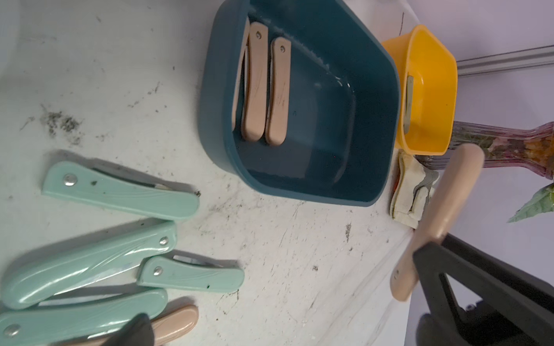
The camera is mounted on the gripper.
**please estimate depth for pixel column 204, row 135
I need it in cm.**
around 20.6 cm

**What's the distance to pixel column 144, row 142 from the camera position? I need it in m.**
around 0.197 m

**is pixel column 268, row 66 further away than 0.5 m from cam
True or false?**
false

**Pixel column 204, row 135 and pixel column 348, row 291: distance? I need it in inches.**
around 13.6 in

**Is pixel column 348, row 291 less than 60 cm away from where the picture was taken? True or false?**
true

